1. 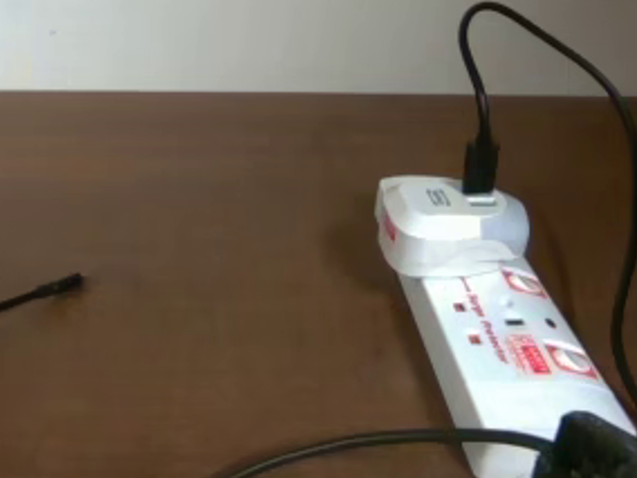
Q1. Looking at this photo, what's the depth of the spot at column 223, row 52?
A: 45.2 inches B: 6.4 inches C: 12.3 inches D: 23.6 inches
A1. D

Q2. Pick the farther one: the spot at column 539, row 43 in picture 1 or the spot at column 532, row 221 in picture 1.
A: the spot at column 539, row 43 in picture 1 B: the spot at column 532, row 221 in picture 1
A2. A

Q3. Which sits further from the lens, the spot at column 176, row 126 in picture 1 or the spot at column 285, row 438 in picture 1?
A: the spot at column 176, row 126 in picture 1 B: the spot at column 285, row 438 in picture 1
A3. A

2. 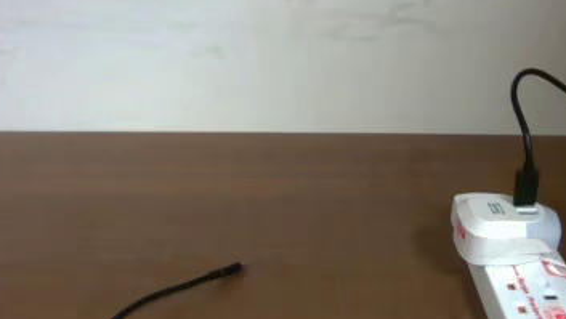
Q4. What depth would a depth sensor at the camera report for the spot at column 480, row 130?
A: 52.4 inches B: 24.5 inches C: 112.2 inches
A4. B

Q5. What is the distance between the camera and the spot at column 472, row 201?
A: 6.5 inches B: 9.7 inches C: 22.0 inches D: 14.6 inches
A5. D

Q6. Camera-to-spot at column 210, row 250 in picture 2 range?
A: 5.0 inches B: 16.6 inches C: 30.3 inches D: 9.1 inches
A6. B

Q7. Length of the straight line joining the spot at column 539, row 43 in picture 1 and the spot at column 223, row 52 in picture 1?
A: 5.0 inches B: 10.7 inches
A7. B

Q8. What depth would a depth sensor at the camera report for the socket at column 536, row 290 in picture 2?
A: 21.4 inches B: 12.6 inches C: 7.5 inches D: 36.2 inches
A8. B

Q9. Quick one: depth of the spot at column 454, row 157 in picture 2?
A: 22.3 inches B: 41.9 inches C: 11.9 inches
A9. A

